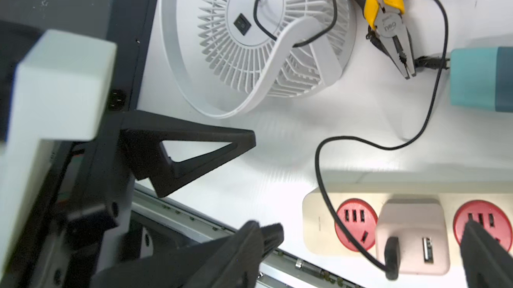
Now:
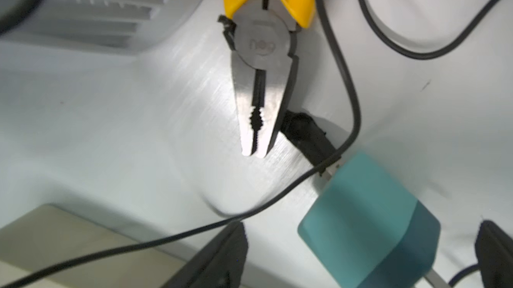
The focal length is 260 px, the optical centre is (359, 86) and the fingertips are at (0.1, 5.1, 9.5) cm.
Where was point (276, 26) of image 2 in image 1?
[392, 15]
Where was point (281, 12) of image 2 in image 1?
[392, 9]
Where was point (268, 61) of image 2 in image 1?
[395, 30]
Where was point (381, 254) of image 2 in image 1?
[493, 80]
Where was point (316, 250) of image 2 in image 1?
[464, 103]
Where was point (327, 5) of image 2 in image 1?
[407, 2]
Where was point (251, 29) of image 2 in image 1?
[383, 23]
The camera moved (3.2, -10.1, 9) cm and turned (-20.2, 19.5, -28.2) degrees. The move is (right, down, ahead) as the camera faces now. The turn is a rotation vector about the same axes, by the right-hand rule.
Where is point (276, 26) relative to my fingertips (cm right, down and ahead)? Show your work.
Match in image 1: (392, 15)
Lens distortion: small
With the camera's turn undone = (392, 15) rotated by (20.2, -19.5, 28.2) degrees = (363, -88)
Shift in y = -88 - 26 = -114 px
Pixels from centre = -88 - 86 = -174 px
Depth = (focal length · move down - pixels from centre · move ahead) / shift = (260 · (-10.1) - (-174) · 9) / (-114) = (-2626 - (-1566)) / (-114) = -1060 / (-114) = 9.3 cm
Right of the camera = (x - centre x) · depth / focal length = (276 - 359) · 9.3 / 260 = -3.0 cm
Down from the camera = (y - centre y) · depth / focal length = (26 - 86) · 9.3 / 260 = -2.1 cm
From the fingertips = (right, down, depth) - fingertips = (-3.0, -2.1, 9.3) - (0.1, 5.1, 9.5) = (-3.1, -7.2, -0.2) cm
If I closed now, would that point be between the fingertips? no
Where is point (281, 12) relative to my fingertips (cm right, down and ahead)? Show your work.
Match in image 1: (392, 9)
Lens distortion: small
With the camera's turn undone = (392, 9) rotated by (20.2, -19.5, 28.2) degrees = (367, -95)
Shift in y = -95 - 12 = -107 px
Pixels from centre = -95 - 86 = -181 px
Depth = (focal length · move down - pixels from centre · move ahead) / shift = (260 · (-10.1) - (-181) · 9) / (-107) = (-2626 - (-1629)) / (-107) = -997 / (-107) = 9.3 cm
Right of the camera ≈ -2.8 cm
Down from the camera ≈ -2.5 cm
From the fingertips = (right, down, depth) - fingertips = (-2.8, -2.5, 9.3) - (0.1, 5.1, 9.5) = (-2.9, -7.6, -0.2) cm
If I closed now, would that point be between the fingertips? no
